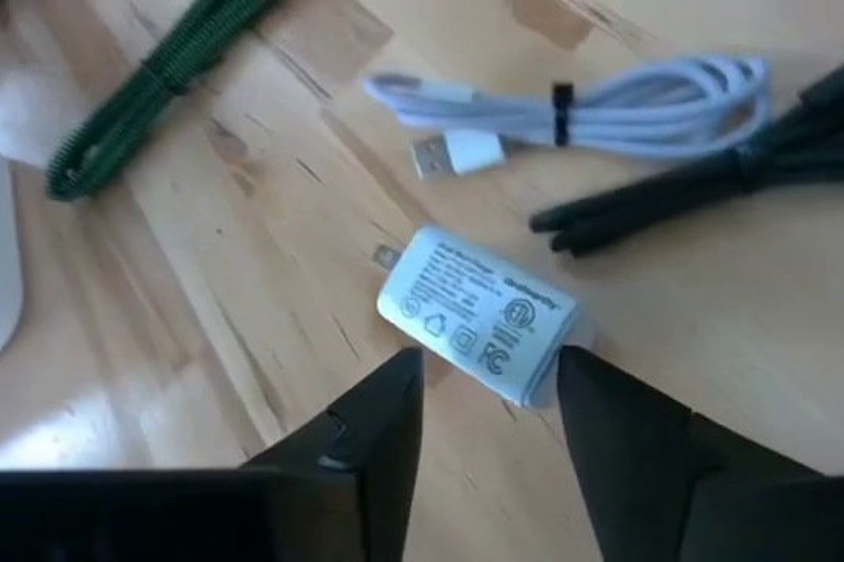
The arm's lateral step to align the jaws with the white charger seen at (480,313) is 0.4 cm to the left.
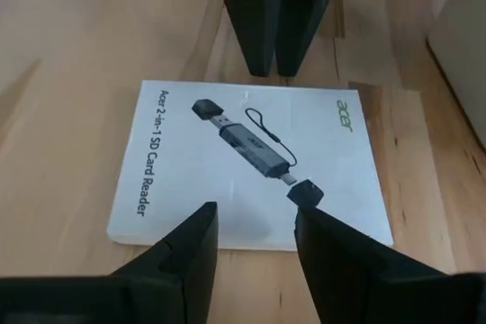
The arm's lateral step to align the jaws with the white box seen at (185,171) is 3.1 cm to the left.
